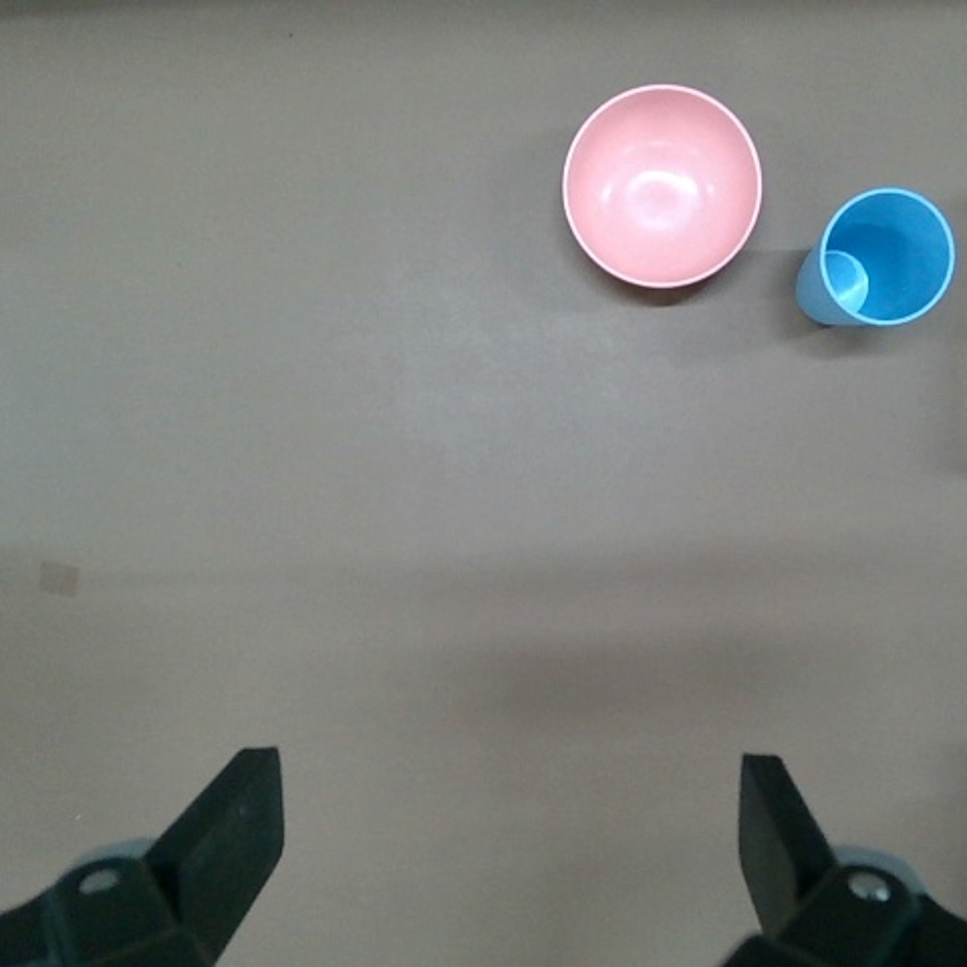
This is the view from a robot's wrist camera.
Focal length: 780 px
Planning a pinch grasp on the pink bowl at 659,170: how wide is it? [cm] Roughly is fine.
~14 centimetres.
